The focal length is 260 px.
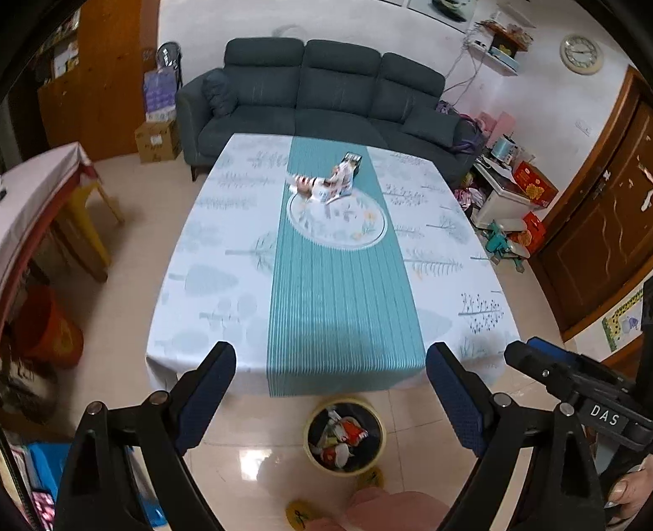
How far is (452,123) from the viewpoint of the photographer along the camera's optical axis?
1509 mm

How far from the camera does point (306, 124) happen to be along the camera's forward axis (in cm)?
145.3

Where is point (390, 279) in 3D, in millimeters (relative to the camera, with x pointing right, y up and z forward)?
(108, -23, 430)

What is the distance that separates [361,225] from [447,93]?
87.59 inches

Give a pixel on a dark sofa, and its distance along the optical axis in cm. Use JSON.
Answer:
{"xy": [321, 93], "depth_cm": 160.2}

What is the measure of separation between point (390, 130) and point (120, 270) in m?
1.89

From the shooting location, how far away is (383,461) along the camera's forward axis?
29.38 inches

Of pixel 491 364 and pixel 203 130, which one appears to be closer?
pixel 491 364

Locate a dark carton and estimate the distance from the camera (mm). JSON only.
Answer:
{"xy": [354, 162], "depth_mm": 564}

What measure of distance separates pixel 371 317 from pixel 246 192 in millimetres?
354

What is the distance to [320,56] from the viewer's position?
140.6 centimetres

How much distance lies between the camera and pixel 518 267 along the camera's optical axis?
62.17 inches

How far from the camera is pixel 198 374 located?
0.08 m

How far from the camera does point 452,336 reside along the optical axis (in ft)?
1.24

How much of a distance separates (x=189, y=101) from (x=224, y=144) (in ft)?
1.16

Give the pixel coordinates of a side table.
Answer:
(32, 194)

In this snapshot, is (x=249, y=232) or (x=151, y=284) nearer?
(x=249, y=232)

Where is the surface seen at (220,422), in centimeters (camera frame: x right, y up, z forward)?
(-38.4, -55.9, 74.2)

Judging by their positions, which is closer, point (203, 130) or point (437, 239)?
point (437, 239)

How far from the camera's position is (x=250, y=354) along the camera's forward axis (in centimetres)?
31.0

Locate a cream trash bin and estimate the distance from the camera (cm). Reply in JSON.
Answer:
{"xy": [345, 436], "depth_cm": 68.3}

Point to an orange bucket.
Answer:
[47,328]
